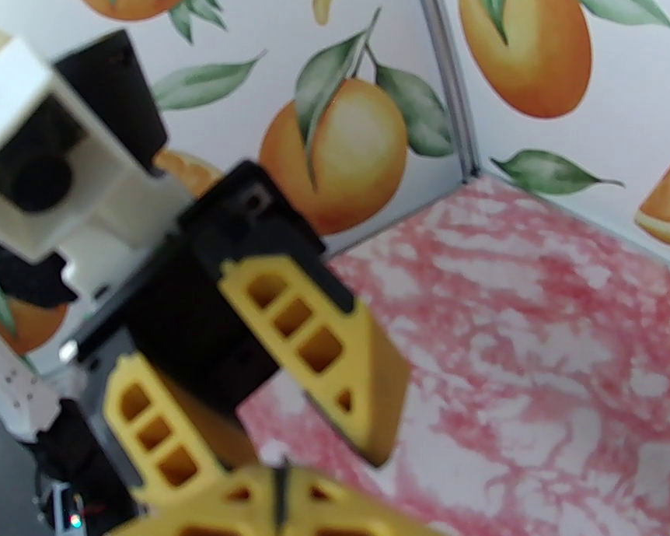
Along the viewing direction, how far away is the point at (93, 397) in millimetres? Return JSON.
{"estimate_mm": 137}
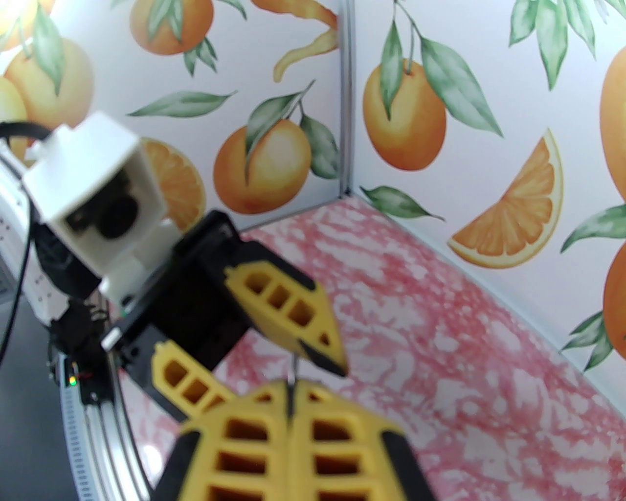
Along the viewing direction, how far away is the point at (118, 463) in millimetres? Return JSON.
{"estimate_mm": 335}
